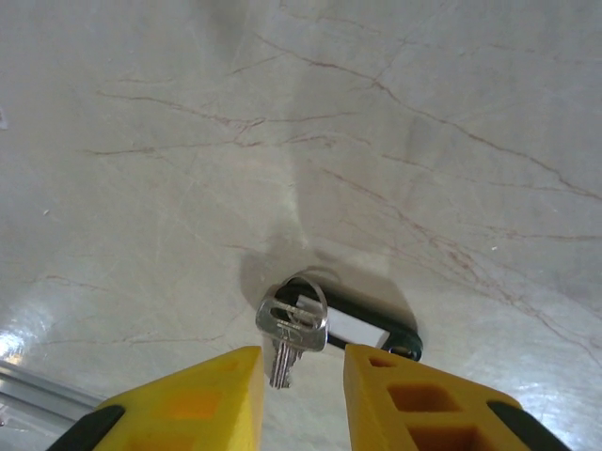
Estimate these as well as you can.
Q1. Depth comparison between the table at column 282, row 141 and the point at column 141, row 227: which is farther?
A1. the point at column 141, row 227

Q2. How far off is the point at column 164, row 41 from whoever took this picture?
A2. around 8.8 cm

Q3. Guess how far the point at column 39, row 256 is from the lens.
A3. around 15.3 cm

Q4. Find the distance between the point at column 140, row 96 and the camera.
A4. around 9.8 cm

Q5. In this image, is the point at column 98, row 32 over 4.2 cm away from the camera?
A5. yes

